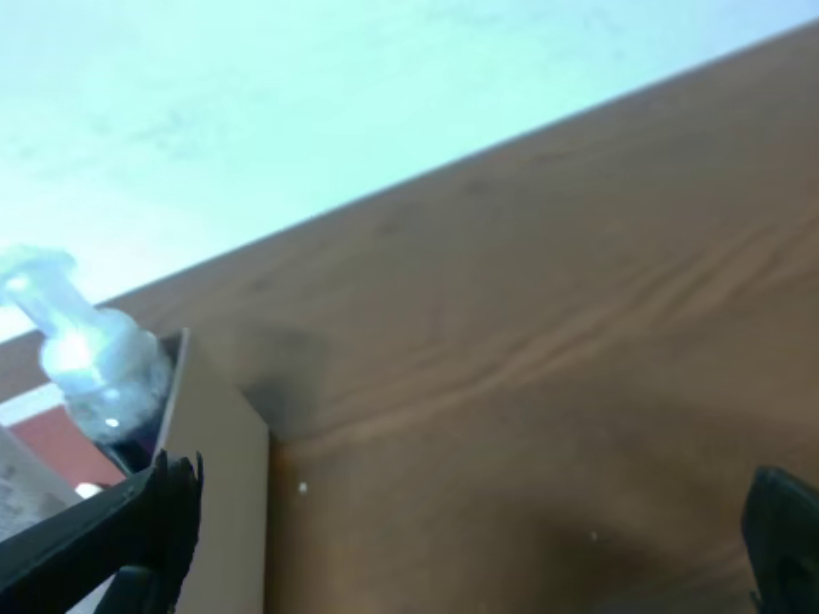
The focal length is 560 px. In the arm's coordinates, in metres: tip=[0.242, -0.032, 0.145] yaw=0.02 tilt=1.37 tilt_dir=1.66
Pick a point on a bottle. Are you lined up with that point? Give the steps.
Bottle: pixel (91, 357)
Where the gripper would land if lowered straight down: below the image
Offset right in the image ≈ -0.182 m
Offset up in the image ≈ 0.122 m
Image right, in the arm's axes = (cos(yaw), sin(yaw)) = (cos(0.02), sin(0.02)) = (1.000, 0.020)
Image up, in the arm's axes = (-sin(yaw), cos(yaw)) = (-0.020, 1.000)
Move = offset right × image right + offset up × image up = -0.182 × (1.000, 0.020) + 0.122 × (-0.020, 1.000) = (-0.184, 0.118) m
New position = tip + move = (0.242, -0.032) + (-0.184, 0.118) = (0.058, 0.086) m
Length of the move = √((-0.184)² + 0.118²) = 0.219 m
Lined up (within 0.02 m)? 0.219 ≥ 0.02, so no
